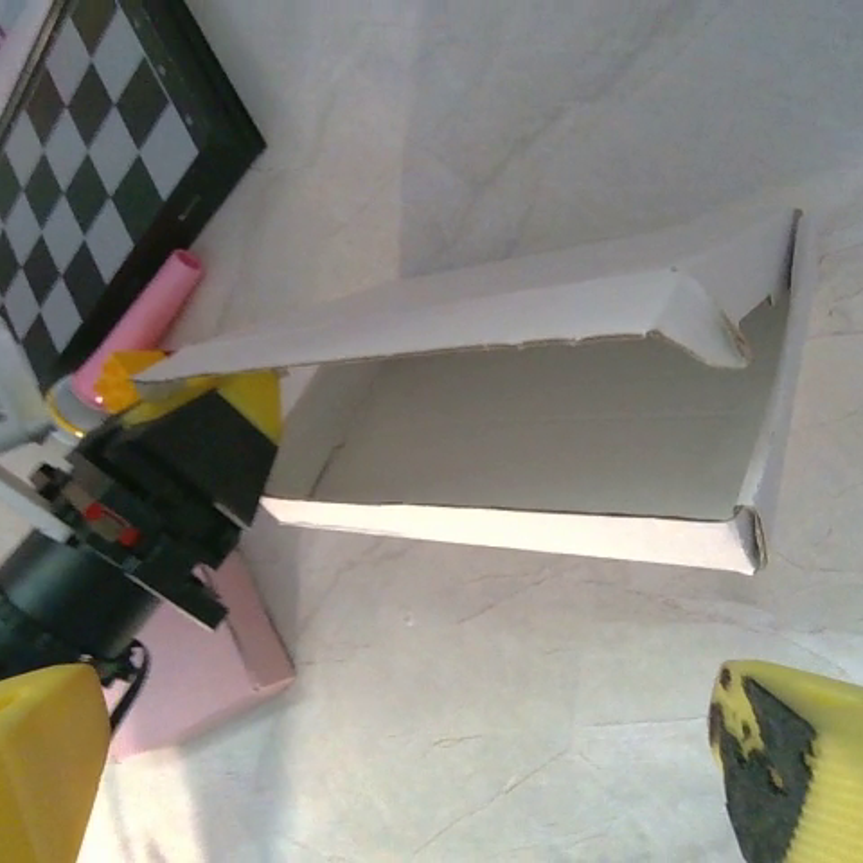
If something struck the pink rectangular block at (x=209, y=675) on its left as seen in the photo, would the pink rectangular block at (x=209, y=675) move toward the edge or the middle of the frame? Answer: the middle
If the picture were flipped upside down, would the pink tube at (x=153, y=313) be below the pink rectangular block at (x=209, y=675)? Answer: yes
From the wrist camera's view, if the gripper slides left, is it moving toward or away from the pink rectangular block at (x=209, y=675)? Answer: toward
